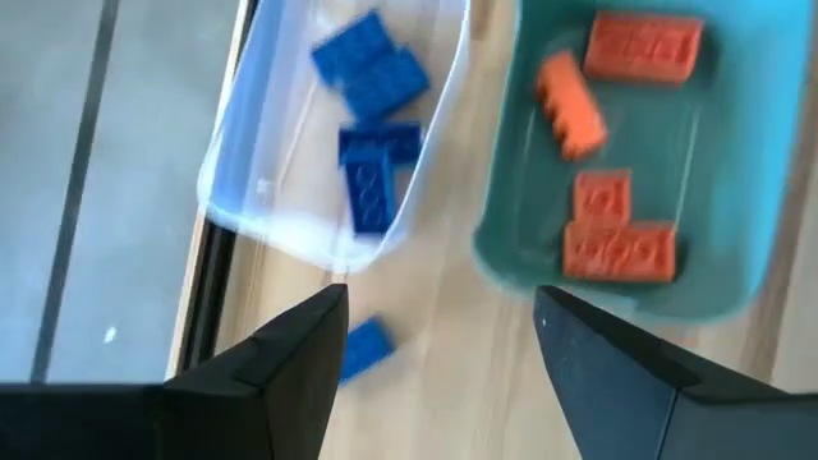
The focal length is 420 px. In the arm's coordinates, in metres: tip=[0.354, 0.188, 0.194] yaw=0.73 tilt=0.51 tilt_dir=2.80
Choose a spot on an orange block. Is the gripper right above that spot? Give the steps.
Orange block: at (643, 45)
Spot straight below the gripper: (498, 283)
Offset right in the image ≈ 0.098 m
Offset up in the image ≈ 0.153 m
Image right, in the arm's axes = (cos(yaw), sin(yaw)) = (cos(0.73), sin(0.73)) = (0.745, 0.667)
Image up, in the arm's axes = (-sin(yaw), cos(yaw)) = (-0.667, 0.745)
Move = offset right · image right + offset up · image up = 0.098 · (0.745, 0.667) + 0.153 · (-0.667, 0.745) = (-0.029, 0.179) m
New position = tip + move = (0.354, 0.188) + (-0.029, 0.179) = (0.325, 0.367) m
Length of the move = √((-0.029)² + 0.179²) = 0.181 m
Lined up (within 0.02 m)? 0.181 ≥ 0.02, so no
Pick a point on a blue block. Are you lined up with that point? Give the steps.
Blue block: at (393, 82)
Spot straight below the gripper: (498, 283)
Offset right in the image ≈ -0.070 m
Offset up in the image ≈ 0.147 m
Image right, in the arm's axes = (cos(yaw), sin(yaw)) = (cos(0.73), sin(0.73)) = (0.745, 0.667)
Image up, in the arm's axes = (-sin(yaw), cos(yaw)) = (-0.667, 0.745)
Move = offset right · image right + offset up · image up = -0.070 · (0.745, 0.667) + 0.147 · (-0.667, 0.745) = (-0.150, 0.063) m
New position = tip + move = (0.354, 0.188) + (-0.150, 0.063) = (0.204, 0.251) m
Length of the move = √((-0.150)² + 0.063²) = 0.163 m
Lined up (within 0.02 m)? 0.163 ≥ 0.02, so no
